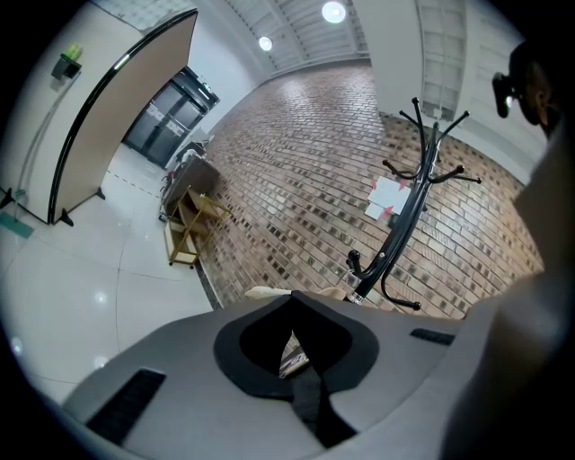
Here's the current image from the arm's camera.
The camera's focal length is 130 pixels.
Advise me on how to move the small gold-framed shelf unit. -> Hold it firmly by its frame and move it slowly so nothing on it slides off.
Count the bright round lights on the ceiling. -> Two lights
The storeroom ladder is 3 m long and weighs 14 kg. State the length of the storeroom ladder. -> 3 m
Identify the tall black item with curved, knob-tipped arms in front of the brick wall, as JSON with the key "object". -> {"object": "coat stand"}
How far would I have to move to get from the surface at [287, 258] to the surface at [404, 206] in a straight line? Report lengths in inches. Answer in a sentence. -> The distance of the surface at [287, 258] from the surface at [404, 206] is about 27.6 inches.
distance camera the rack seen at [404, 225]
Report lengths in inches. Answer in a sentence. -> The range from the camera to the rack seen at [404, 225] is 10.3 inches.
